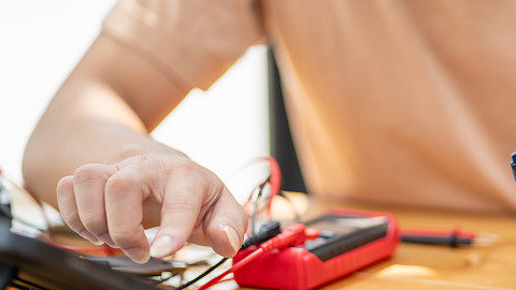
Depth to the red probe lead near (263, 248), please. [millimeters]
928 millimetres
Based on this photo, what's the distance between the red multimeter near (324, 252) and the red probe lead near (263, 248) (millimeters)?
45 millimetres
